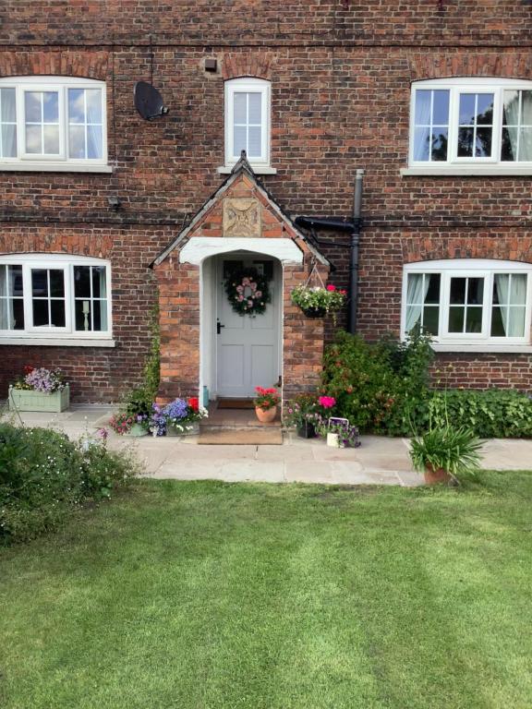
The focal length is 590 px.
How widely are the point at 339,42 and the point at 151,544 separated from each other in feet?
26.3

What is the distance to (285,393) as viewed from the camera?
8.34m

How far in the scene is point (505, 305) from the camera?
9562 mm

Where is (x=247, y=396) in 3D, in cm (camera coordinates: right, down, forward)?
(-31, 72, 1009)

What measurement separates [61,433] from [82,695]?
351 centimetres

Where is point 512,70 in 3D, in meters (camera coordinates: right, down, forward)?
(3.81, -4.39, 9.08)

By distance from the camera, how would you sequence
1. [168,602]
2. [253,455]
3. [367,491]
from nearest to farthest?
[168,602], [367,491], [253,455]

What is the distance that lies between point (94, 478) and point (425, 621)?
3.31 meters

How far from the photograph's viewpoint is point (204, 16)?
29.9 ft

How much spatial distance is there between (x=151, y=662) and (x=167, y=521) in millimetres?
1931

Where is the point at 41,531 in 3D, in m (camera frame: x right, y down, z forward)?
(-1.80, 1.41, 4.70)

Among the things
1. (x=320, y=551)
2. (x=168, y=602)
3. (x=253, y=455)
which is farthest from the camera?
(x=253, y=455)

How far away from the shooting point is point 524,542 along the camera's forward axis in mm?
4633

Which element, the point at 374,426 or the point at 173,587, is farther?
the point at 374,426

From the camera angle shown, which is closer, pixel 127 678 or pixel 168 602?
pixel 127 678

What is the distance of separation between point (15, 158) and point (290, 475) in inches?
278

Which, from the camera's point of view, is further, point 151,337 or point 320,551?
point 151,337

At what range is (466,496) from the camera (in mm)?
5672

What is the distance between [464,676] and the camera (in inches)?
119

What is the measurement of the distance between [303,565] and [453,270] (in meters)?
6.54

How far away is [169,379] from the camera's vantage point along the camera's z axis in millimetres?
8352

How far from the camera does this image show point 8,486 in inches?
187

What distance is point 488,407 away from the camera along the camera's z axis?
823 cm
